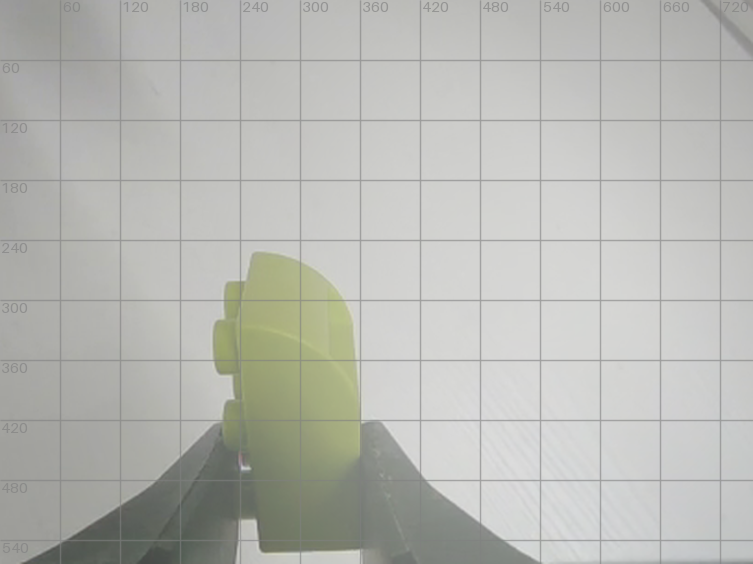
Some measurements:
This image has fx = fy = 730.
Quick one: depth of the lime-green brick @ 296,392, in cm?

Around 12.0 centimetres.

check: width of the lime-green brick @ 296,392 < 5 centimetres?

Yes.

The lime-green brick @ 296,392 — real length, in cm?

Around 5.5 centimetres.

